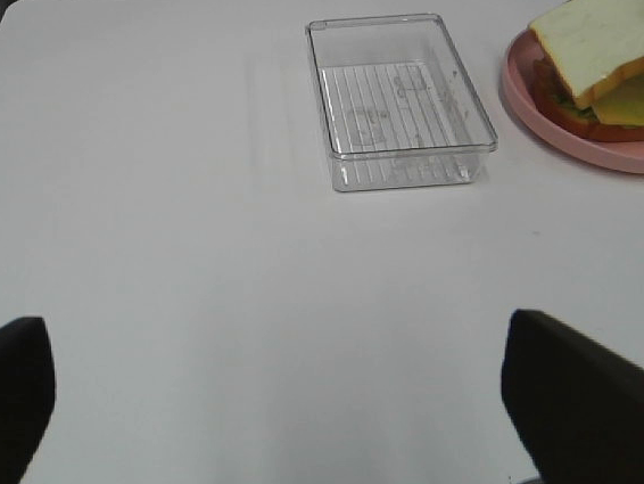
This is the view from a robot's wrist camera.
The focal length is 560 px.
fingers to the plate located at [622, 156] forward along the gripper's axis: 0.337 metres
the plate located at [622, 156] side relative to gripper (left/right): Right
